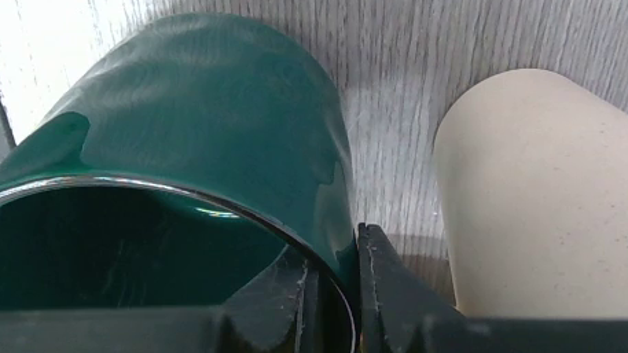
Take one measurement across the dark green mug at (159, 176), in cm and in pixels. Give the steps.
Actual size ≈ 6.9 cm
Endpoints: (13, 150), (349, 212)
Apparent size = √((349 - 13)² + (212 - 150)²) = 342 px
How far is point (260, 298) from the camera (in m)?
0.09
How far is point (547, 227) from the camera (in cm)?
11.0
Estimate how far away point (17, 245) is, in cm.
12.3
